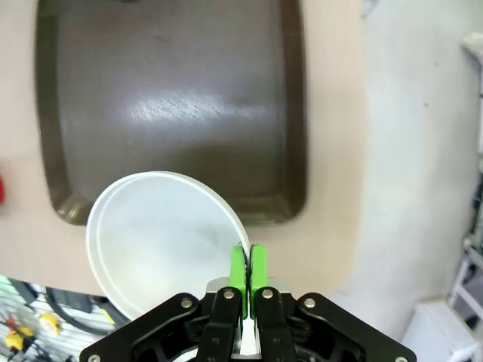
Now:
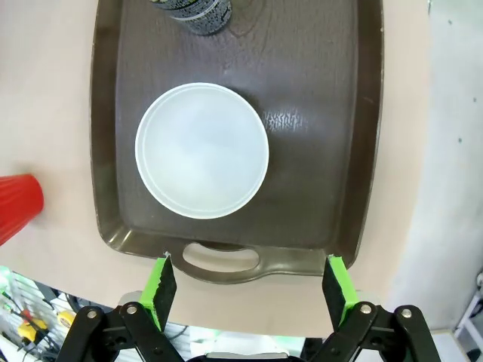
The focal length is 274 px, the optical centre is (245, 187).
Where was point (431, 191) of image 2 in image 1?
[404, 158]
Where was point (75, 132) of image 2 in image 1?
[26, 115]
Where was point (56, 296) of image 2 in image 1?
[35, 297]
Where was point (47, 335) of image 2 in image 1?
[34, 342]
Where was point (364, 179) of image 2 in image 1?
[302, 117]
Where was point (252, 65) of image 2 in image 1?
[178, 23]
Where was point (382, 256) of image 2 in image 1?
[340, 203]
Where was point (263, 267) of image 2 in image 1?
hidden
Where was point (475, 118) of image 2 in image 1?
[441, 82]
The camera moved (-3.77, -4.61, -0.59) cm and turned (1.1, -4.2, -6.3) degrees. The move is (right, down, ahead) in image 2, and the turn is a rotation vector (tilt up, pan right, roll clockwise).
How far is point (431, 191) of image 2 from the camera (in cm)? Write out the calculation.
In image 1: (404, 158)
Lens distortion: too large to triangulate
Depth ≈ 112.4 cm
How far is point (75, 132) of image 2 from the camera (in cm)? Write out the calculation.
In image 1: (26, 115)
Lens distortion: too large to triangulate
Depth ≈ 28.5 cm
